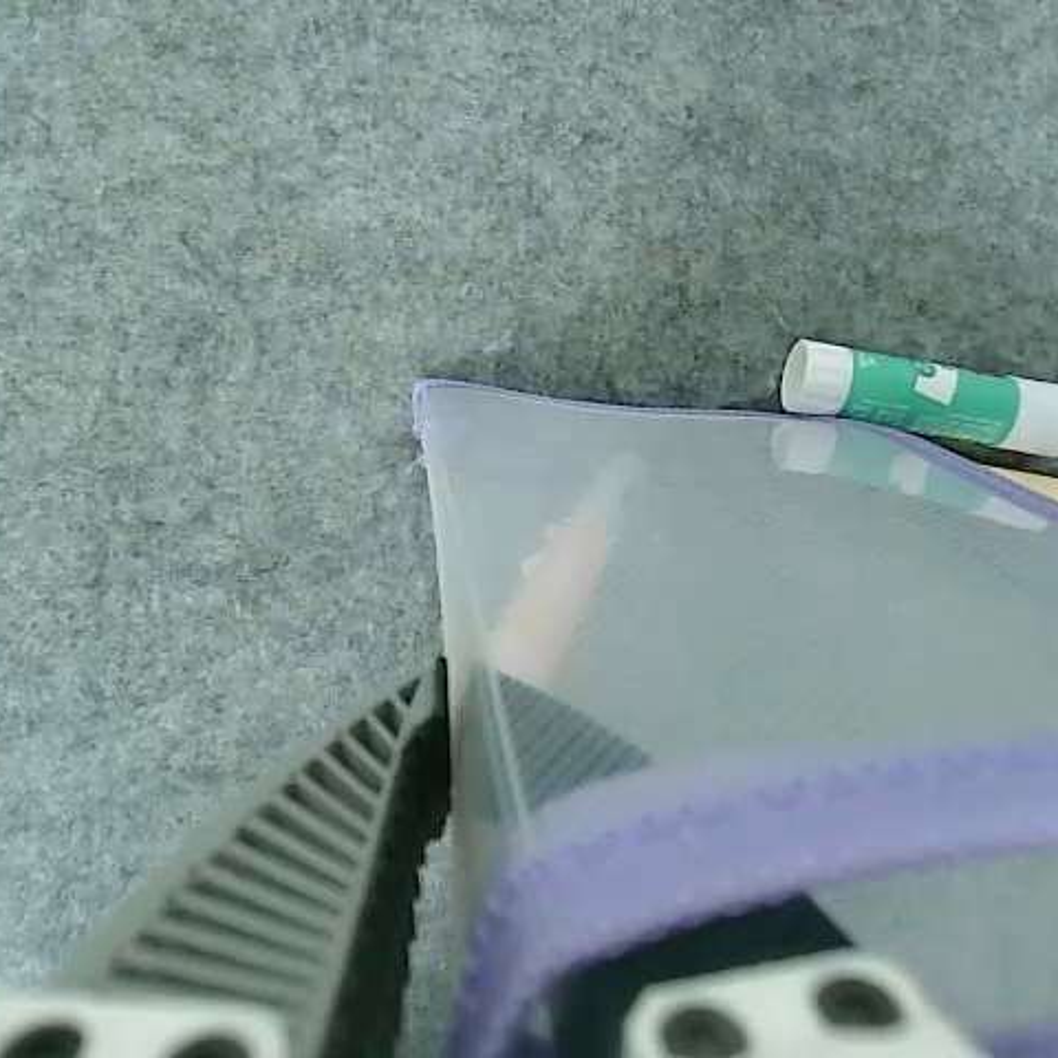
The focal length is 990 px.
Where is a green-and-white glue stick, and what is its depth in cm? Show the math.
Location: (933, 395)
Opposite edges: (930, 436), (942, 364)
Size in the image = √((942 − 930)² + (436 − 364)²) = 73 px
Real size ≈ 2.0 cm
Distance from the camera = focal length × real size ÷ size in the image = 990 × 2.0 ÷ 73 = 27.1 cm
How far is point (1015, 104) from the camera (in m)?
0.287
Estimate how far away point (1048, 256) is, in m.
0.289
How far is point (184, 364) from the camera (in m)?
0.265
